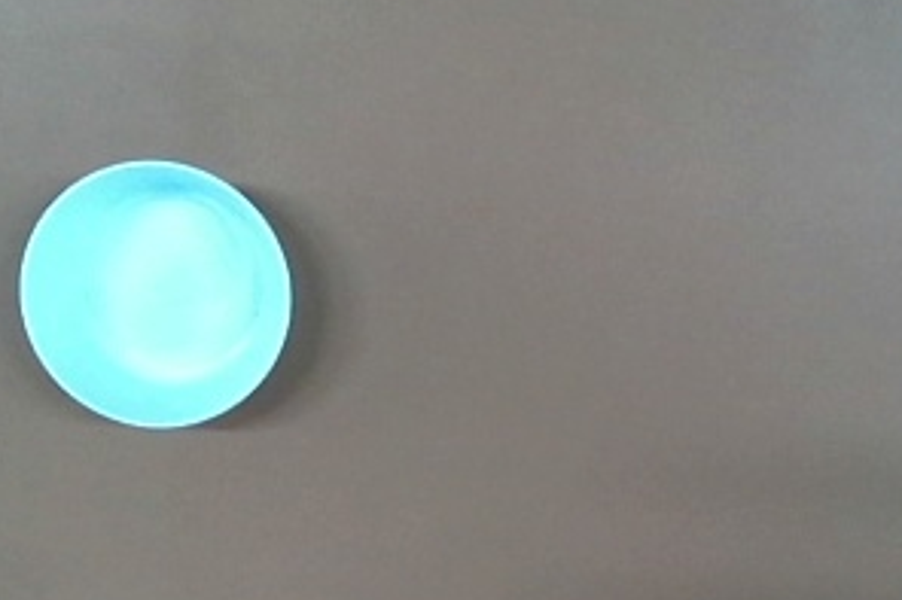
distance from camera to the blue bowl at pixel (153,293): 56cm
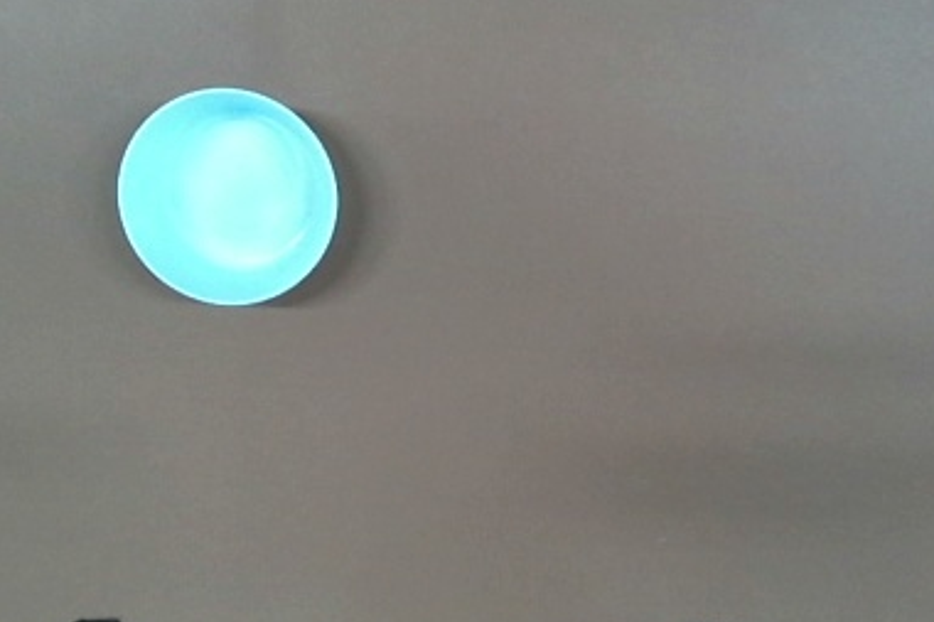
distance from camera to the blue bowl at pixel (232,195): 56cm
